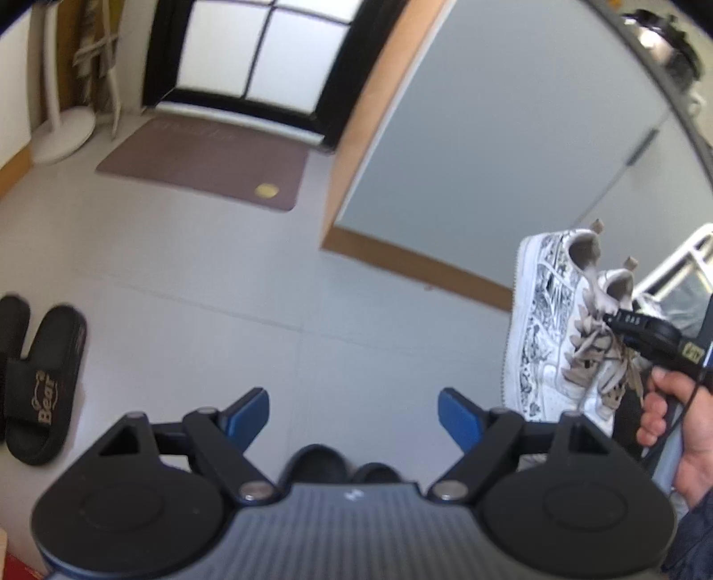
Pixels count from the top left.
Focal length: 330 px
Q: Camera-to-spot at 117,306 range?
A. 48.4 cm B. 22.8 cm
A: A
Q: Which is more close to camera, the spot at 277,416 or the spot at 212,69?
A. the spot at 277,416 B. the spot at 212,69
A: A
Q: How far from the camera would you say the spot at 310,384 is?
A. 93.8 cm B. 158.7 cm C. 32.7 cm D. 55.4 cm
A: D
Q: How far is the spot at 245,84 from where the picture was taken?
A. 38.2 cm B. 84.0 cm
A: B
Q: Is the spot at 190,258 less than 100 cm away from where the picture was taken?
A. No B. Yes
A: B
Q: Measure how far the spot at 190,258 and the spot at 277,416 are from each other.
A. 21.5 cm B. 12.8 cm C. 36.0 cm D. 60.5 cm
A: C
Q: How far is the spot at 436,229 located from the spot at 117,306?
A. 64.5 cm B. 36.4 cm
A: A
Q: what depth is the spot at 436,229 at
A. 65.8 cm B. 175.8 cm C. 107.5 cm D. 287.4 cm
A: A
